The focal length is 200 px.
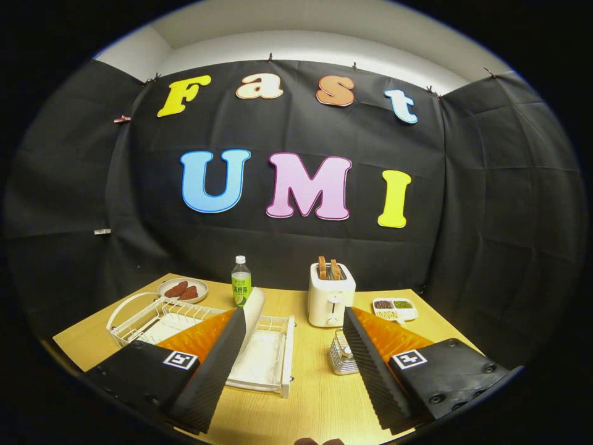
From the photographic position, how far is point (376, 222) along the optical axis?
0.84 m

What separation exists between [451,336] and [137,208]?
1.35 m

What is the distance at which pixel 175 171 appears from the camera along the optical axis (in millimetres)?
750

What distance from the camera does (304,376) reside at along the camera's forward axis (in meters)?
0.30

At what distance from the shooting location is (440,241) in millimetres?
883

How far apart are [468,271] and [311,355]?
88.6 centimetres

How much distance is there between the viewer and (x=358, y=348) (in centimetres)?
9.1

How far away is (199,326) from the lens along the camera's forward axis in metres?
0.10

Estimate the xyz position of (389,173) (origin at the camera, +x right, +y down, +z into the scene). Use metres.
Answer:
(0.418, -0.259, 0.824)

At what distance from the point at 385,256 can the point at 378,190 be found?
0.34 metres

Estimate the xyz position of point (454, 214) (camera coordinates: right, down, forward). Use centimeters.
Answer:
(81.9, -5.7, 81.9)

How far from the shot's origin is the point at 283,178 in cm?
78.5

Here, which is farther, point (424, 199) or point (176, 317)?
point (424, 199)

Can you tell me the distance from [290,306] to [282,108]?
0.91 metres

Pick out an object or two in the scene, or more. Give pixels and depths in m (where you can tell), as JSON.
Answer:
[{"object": "dish rack", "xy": [269, 358], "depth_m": 0.344}, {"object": "table", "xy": [318, 396]}]

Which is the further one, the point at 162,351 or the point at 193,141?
the point at 193,141

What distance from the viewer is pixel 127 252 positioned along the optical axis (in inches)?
28.93
